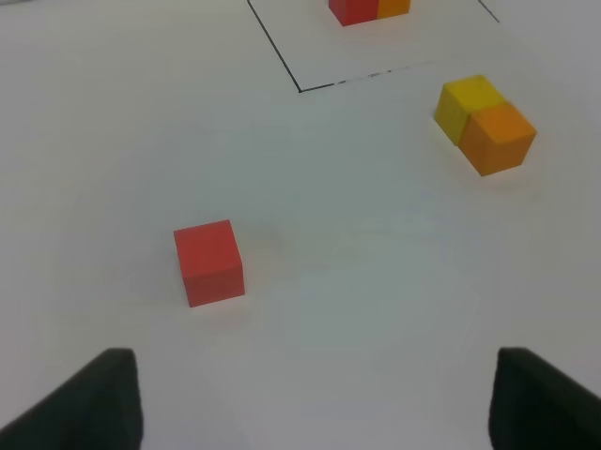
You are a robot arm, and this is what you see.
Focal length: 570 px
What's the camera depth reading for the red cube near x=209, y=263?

37.9 cm

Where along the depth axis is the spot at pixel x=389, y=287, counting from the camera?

41.9 cm

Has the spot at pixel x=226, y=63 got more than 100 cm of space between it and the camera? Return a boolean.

false

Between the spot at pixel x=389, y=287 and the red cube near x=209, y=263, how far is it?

13.3 cm

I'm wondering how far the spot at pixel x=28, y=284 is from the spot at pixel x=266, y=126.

23.5 cm

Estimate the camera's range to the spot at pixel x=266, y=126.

51.7 cm

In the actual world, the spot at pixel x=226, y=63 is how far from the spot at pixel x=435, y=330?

33.5 cm

